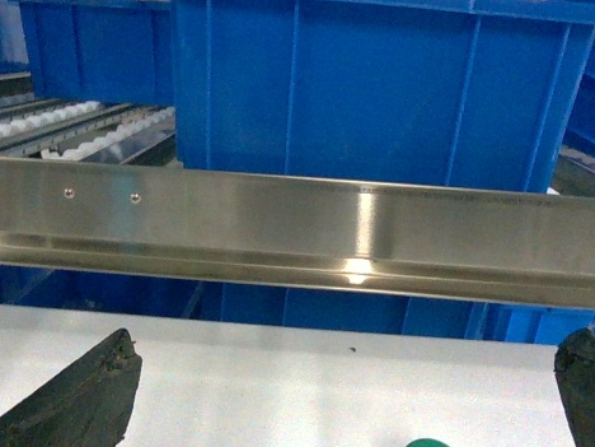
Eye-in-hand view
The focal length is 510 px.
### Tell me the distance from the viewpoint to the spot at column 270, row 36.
The depth is 39.1 centimetres.

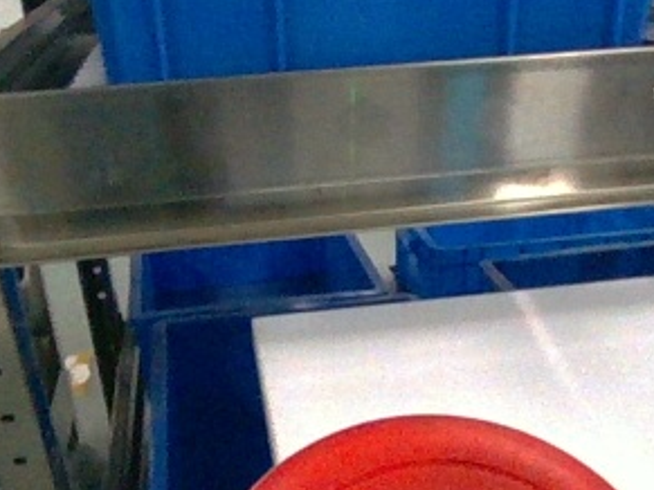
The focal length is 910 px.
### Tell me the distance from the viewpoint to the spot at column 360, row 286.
The depth is 128.2 centimetres.

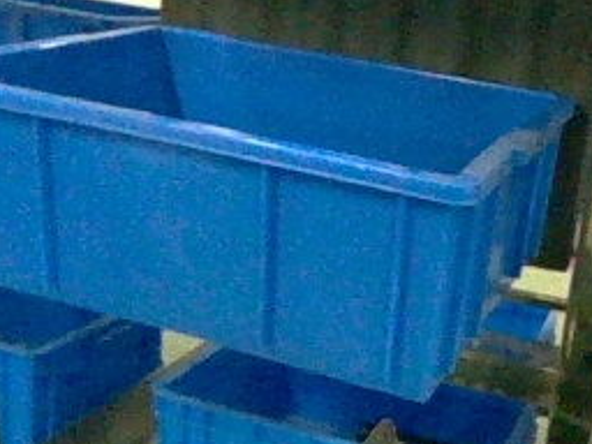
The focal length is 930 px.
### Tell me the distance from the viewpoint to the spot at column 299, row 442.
The depth is 102.1 centimetres.

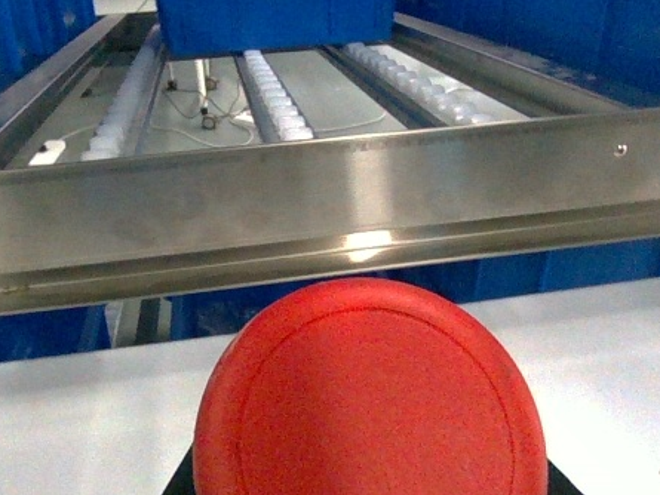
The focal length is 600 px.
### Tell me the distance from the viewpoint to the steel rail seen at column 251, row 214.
The depth is 38.0 centimetres.

